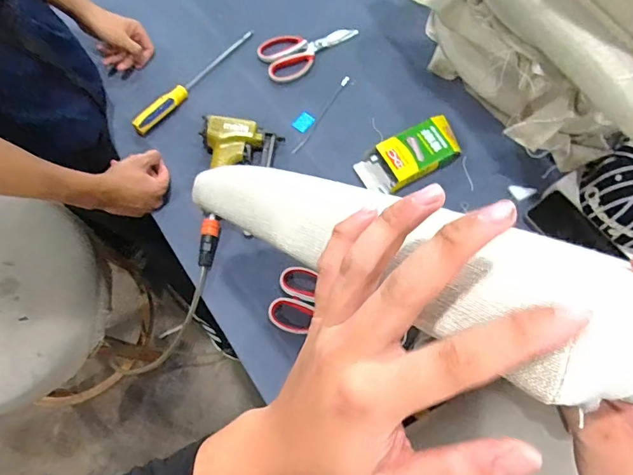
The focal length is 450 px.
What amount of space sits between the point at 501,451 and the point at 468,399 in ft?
1.351

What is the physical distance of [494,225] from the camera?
0.592ft

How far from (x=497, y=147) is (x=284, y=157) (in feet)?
1.201

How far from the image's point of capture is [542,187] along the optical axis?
2.452ft

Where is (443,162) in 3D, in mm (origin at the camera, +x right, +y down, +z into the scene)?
(211, -125, 750)

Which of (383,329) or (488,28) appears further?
(488,28)

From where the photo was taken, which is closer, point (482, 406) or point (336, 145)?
point (482, 406)

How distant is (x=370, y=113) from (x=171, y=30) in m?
0.419

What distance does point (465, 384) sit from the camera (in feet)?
0.591

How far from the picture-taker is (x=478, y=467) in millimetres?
178

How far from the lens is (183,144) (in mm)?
791

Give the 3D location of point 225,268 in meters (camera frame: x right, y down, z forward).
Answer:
(-0.146, 0.050, 0.721)

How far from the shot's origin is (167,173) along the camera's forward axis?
762 millimetres

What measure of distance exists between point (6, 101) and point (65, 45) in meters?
0.140

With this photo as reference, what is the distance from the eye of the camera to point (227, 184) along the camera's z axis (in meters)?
0.467

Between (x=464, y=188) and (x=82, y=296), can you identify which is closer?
(x=464, y=188)

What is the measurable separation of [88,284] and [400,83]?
73.8 cm

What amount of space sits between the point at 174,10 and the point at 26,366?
0.745 metres

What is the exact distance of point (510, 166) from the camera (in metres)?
0.759

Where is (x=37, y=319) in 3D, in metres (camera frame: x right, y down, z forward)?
(-0.552, 0.162, 0.892)

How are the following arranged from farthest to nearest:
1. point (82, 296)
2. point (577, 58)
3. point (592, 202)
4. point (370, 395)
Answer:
point (82, 296) → point (592, 202) → point (577, 58) → point (370, 395)

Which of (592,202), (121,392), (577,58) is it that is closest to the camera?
(577,58)

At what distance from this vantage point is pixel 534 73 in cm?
66.5
